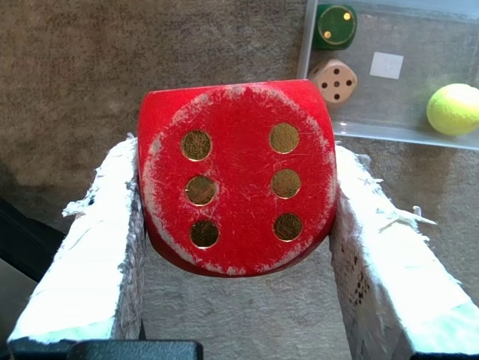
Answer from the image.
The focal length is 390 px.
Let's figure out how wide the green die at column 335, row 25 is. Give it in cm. 5.0cm
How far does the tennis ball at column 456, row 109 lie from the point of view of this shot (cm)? 48.7cm
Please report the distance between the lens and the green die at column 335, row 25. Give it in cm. 47.0cm
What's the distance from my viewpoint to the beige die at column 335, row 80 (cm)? 48.5cm
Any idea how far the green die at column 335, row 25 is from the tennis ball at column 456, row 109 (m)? 0.186m
